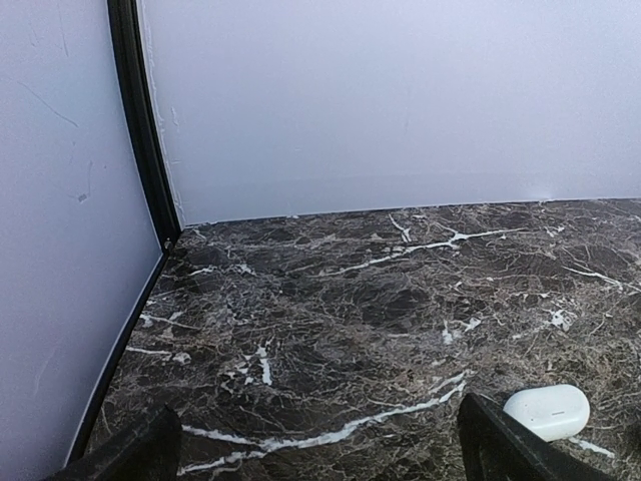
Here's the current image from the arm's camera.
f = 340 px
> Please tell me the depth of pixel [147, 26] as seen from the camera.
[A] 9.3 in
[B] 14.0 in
[B] 14.0 in
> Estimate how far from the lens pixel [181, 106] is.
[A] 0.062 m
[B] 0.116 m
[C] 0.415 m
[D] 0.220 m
[C] 0.415 m
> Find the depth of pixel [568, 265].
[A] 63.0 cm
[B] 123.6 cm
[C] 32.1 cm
[C] 32.1 cm
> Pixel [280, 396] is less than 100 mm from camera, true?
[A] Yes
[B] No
[B] No
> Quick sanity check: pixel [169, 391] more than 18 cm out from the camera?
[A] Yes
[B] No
[A] Yes
